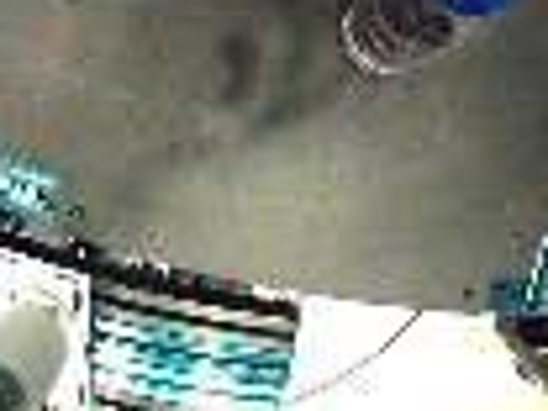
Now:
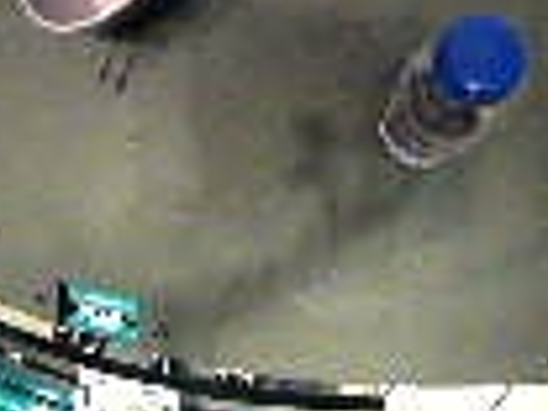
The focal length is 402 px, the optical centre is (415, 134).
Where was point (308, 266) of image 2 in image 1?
[241, 160]
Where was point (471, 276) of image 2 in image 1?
[406, 195]
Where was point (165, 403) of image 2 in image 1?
[77, 288]
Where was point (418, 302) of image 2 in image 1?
[349, 213]
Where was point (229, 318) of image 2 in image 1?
[151, 206]
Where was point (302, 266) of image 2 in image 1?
[235, 159]
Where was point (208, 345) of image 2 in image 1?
[126, 231]
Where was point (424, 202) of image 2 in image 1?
[373, 110]
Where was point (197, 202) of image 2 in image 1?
[133, 77]
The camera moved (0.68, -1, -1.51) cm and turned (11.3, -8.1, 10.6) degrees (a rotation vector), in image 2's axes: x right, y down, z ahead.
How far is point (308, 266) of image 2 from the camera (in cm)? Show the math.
In image 1: (241, 160)
Lens distortion: too large to triangulate
Estimated depth ≈ 33.0 cm
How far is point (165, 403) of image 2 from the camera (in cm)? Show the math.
In image 1: (77, 288)
Lens distortion: too large to triangulate
Estimated depth ≈ 33.9 cm
